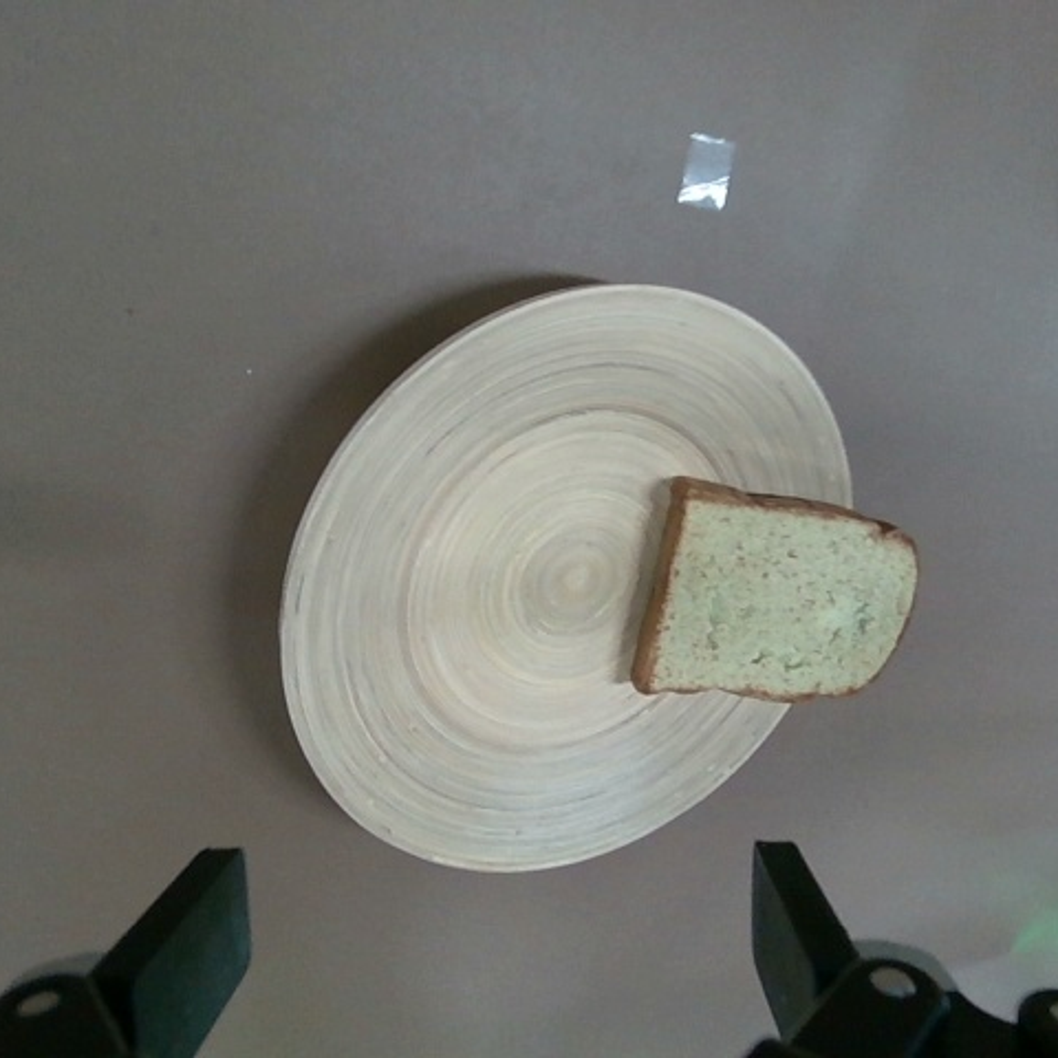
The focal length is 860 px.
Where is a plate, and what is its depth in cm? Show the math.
Pixel: (466, 596)
Edges: (464, 868), (645, 287)
Apparent size = sqrt((645 - 464)^2 + (868 - 287)^2) = 609 px
Actual size ≈ 29.4 cm
Distance = focal length * actual size / apparent size = 860 * 29.4 / 609 = 41.5 cm
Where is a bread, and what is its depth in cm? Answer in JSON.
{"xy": [783, 596], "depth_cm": 44.6}
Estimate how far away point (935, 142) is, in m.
0.436
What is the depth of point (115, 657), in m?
0.355
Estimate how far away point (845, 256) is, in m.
0.440
